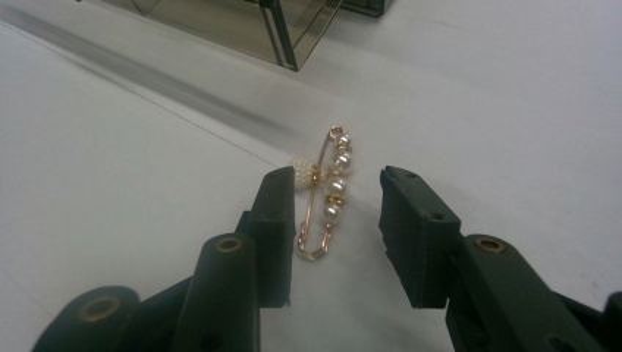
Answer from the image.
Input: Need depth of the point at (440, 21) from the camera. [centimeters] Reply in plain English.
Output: The distance from the camera to the point at (440, 21) is 16.1 centimeters.
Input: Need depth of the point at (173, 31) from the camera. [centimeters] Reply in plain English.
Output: The distance from the camera to the point at (173, 31) is 18.0 centimeters.
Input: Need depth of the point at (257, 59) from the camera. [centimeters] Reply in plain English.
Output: The distance from the camera to the point at (257, 59) is 16.3 centimeters.
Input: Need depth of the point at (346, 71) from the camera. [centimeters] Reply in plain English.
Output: The distance from the camera to the point at (346, 71) is 15.4 centimeters.
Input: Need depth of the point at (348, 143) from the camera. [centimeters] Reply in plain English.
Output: The distance from the camera to the point at (348, 143) is 13.4 centimeters.
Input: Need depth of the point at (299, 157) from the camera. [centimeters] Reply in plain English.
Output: The distance from the camera to the point at (299, 157) is 13.6 centimeters.
